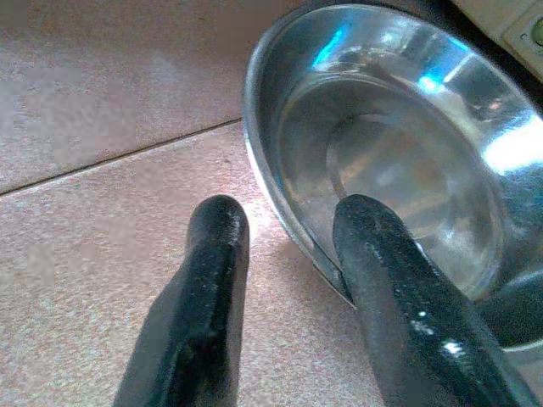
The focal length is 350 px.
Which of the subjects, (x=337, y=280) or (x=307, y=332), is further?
(x=307, y=332)

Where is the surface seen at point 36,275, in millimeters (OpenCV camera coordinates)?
(-69, 21, 98)

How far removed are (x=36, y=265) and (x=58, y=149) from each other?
4.1 centimetres

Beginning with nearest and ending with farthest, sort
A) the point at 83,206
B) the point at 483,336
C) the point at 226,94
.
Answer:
the point at 483,336
the point at 83,206
the point at 226,94

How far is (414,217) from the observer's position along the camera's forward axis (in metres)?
0.160

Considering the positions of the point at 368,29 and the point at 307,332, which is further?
the point at 368,29

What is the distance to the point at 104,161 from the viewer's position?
12.1cm

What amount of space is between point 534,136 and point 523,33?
90 mm

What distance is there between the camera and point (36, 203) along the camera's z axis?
0.106 metres

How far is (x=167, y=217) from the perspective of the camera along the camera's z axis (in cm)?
11.9

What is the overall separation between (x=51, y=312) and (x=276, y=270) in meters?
0.069

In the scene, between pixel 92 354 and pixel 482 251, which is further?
pixel 482 251

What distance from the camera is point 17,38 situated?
12.9cm

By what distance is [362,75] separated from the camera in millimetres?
176

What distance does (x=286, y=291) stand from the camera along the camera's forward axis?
0.120m

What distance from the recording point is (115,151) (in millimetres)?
123

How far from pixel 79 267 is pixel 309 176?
0.298 feet

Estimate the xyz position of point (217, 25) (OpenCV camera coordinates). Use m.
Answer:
(-0.027, -0.088, 0.165)

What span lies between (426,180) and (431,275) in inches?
4.82

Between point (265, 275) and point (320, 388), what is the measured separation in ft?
0.134

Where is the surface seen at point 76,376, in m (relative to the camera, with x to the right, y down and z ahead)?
(-0.053, 0.046, 0.091)

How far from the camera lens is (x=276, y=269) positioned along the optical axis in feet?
0.402

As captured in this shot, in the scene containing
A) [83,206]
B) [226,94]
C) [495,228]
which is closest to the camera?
[83,206]
